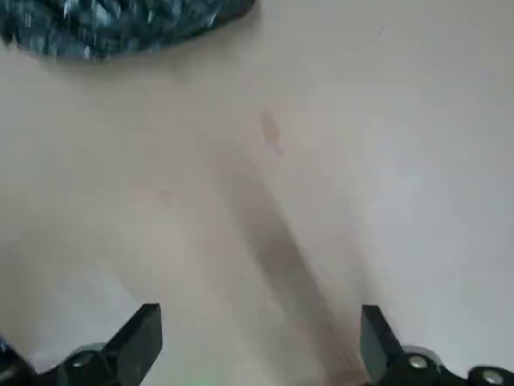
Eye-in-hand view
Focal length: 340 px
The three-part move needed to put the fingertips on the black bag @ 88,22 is 23.6 cm left, 23.6 cm up and 28.9 cm forward.
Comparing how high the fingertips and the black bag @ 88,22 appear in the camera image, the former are lower.
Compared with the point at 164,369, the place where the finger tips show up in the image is higher.
